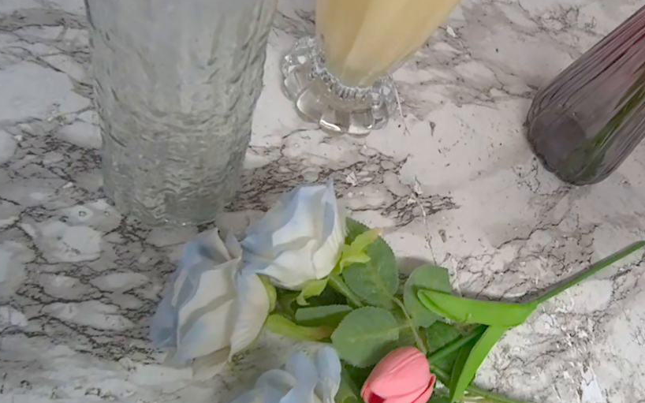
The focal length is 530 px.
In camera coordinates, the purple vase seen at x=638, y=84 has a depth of 0.362 meters.
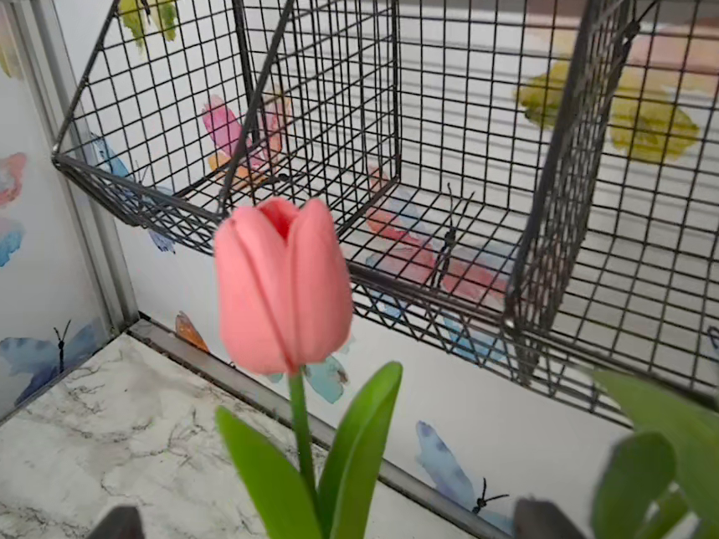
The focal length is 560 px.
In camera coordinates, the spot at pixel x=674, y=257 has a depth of 0.306 meters.
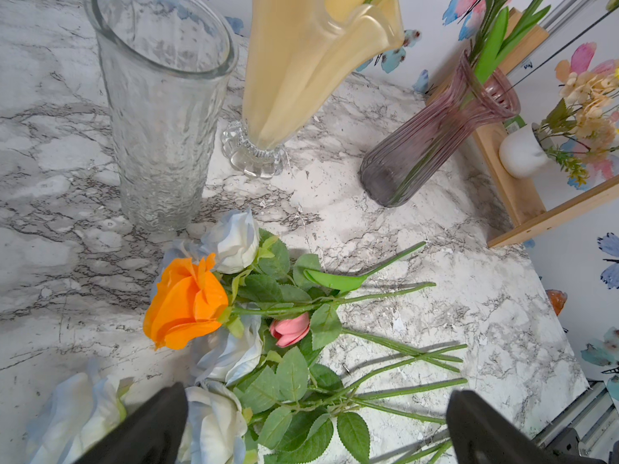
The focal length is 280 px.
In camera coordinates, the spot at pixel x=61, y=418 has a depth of 0.180 meters.
